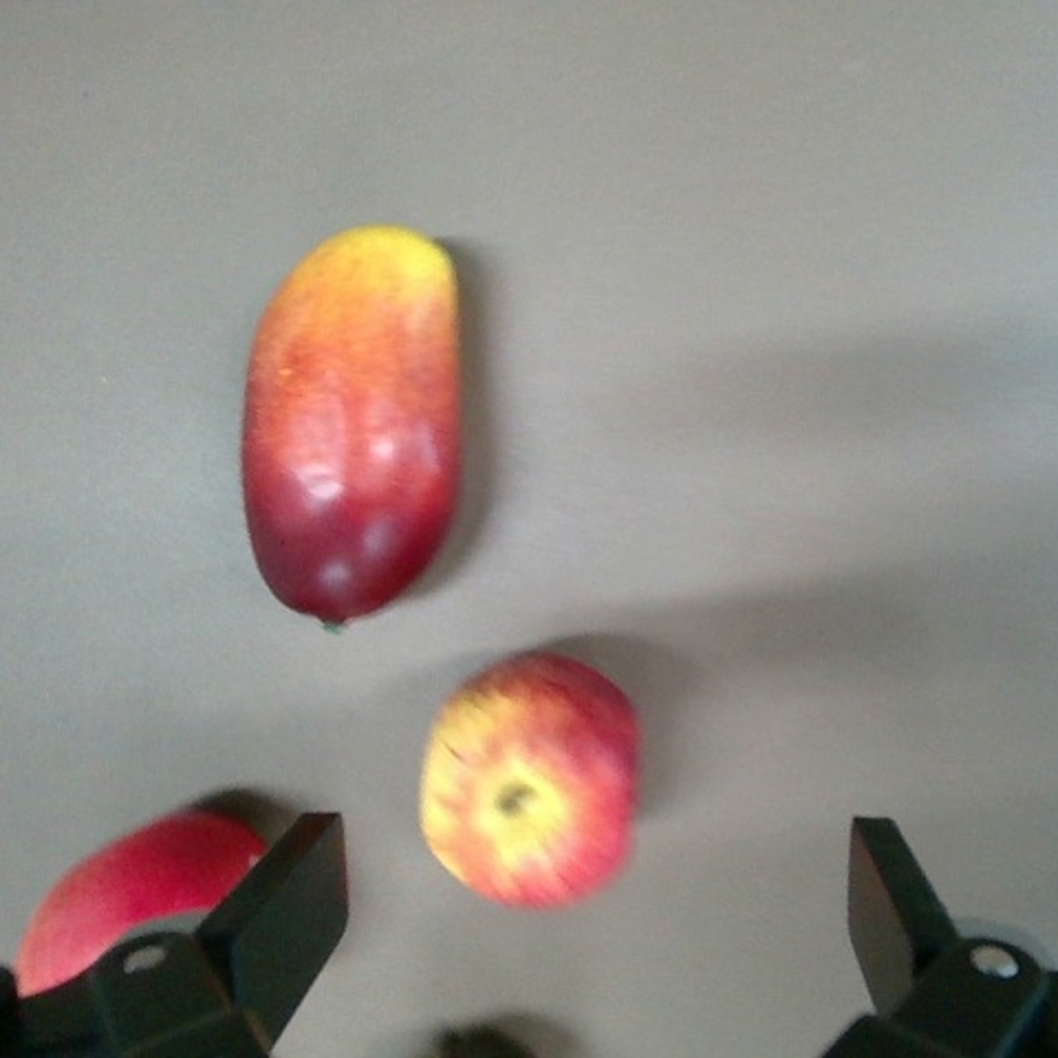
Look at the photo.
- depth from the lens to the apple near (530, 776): 23.9 centimeters
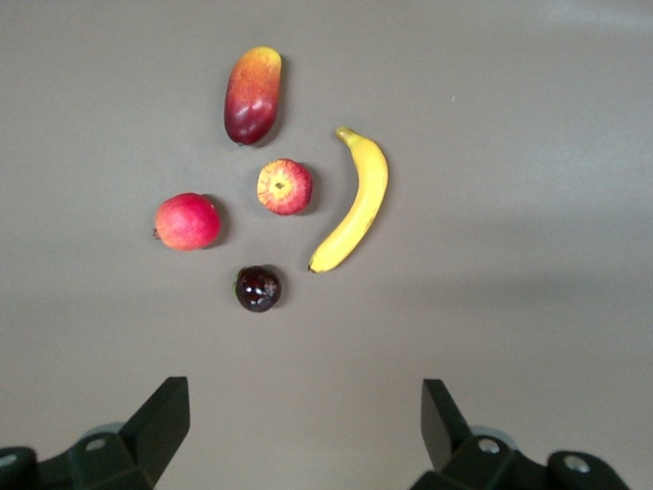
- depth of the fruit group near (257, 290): 50.3 centimeters
